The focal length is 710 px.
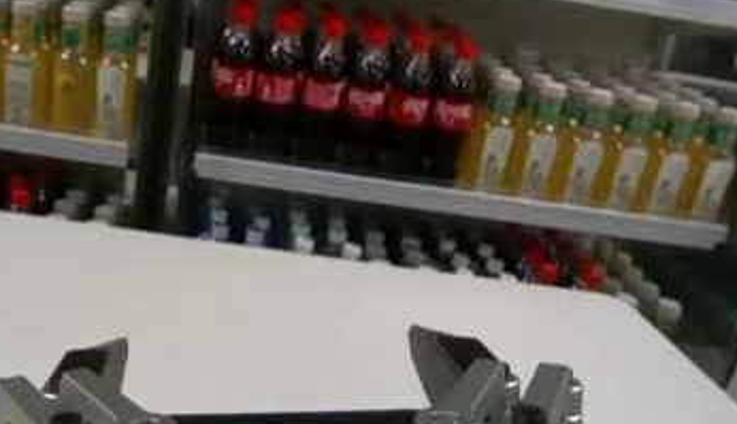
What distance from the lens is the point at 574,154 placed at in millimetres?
1203

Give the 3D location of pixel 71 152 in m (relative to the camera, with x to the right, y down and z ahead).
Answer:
(-0.470, -0.094, 1.061)

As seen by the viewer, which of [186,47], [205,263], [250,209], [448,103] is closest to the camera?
[205,263]

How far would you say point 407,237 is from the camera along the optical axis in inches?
53.69

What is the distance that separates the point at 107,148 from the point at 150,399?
747 mm

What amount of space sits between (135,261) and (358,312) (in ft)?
0.608

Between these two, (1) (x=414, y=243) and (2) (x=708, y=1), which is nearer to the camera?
(2) (x=708, y=1)

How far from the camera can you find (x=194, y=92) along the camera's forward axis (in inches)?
40.38

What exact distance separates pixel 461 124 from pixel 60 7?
0.693 m

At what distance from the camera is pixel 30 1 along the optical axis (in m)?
1.030

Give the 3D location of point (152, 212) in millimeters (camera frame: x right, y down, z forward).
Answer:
(-330, 0, 1042)

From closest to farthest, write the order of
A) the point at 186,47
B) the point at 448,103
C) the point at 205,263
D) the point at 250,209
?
1. the point at 205,263
2. the point at 186,47
3. the point at 448,103
4. the point at 250,209

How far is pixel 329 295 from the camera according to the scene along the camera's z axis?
0.579 m

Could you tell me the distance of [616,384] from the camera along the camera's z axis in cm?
55.2

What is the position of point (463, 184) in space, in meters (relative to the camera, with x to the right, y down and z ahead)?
(0.151, -0.046, 1.205)

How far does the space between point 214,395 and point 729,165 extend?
107.2cm

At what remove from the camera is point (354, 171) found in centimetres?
115.2

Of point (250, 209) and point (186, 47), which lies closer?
point (186, 47)

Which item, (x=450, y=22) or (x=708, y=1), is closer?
(x=708, y=1)

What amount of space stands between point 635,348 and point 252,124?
27.47 inches

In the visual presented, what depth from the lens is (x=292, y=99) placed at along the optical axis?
1.121 meters

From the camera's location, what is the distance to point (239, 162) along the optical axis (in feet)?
3.591

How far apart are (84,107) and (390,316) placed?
28.85 inches
